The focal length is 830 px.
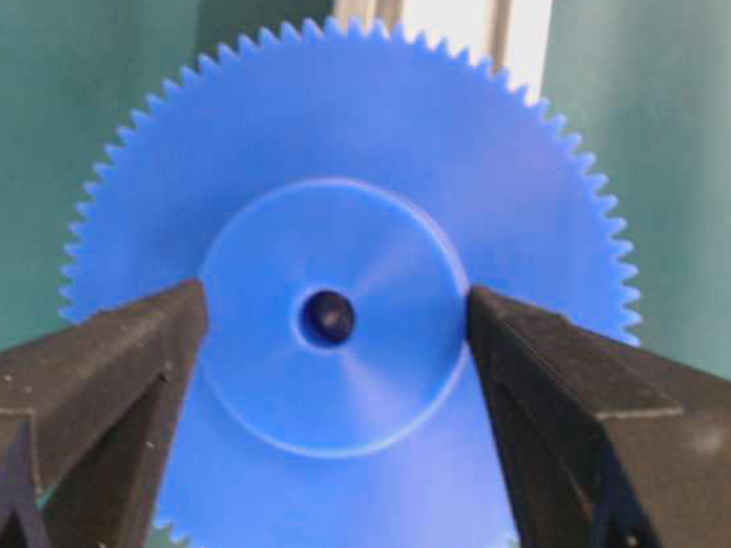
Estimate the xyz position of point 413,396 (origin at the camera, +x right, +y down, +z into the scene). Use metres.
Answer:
(0.010, 0.025, 0.171)

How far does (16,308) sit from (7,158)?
0.155 ft

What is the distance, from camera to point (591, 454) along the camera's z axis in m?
0.102

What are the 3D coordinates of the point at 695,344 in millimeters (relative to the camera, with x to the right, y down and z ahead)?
(99, 21, 250)

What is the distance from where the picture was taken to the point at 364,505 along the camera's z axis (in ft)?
0.575

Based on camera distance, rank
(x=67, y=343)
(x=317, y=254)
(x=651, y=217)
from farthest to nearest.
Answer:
(x=651, y=217), (x=317, y=254), (x=67, y=343)

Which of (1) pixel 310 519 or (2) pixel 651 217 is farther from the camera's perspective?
(2) pixel 651 217

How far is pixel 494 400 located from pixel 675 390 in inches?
1.99

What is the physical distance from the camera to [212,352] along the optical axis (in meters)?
0.174

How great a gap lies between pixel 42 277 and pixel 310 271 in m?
0.123

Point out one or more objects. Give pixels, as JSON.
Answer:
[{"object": "large gear", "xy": [344, 315]}]

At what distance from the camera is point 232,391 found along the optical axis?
6.89 inches

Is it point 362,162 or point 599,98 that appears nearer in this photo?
point 362,162

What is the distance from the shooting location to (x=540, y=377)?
4.76 inches

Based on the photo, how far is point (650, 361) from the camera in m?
0.115

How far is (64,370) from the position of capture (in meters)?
0.109

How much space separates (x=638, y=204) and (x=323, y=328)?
0.405 ft

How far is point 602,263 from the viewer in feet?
0.562
